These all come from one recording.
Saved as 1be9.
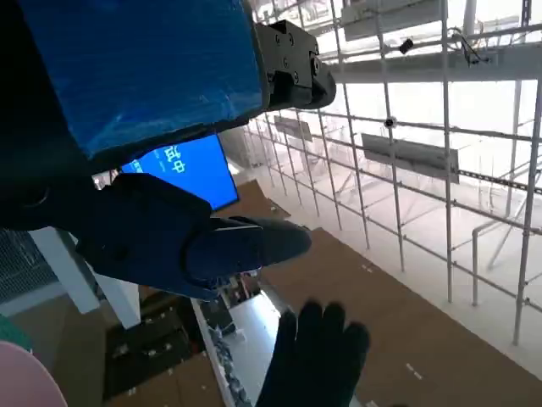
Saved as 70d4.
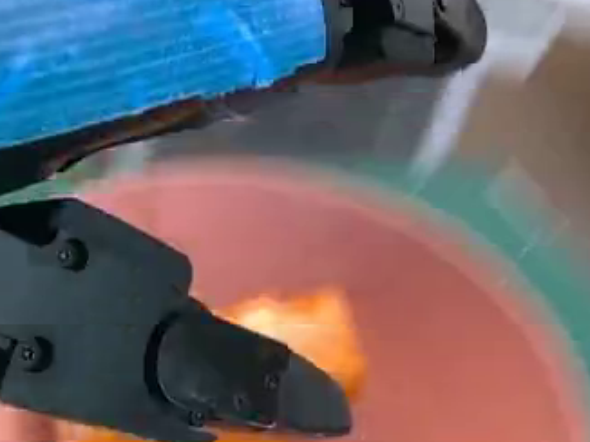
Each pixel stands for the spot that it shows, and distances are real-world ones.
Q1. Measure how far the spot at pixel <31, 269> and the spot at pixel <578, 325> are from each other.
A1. 15.7 in

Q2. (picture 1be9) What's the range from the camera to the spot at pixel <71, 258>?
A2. 35.7 in

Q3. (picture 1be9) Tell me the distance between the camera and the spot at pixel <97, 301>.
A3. 38.1 in

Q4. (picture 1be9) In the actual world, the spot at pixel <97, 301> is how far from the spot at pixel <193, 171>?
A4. 19.7 in

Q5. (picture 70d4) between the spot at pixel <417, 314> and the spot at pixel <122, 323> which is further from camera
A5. the spot at pixel <417, 314>

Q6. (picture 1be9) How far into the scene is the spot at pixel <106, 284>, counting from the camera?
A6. 36.7 in

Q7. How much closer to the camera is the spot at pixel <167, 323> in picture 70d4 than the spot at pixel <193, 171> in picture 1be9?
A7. 41.8 in

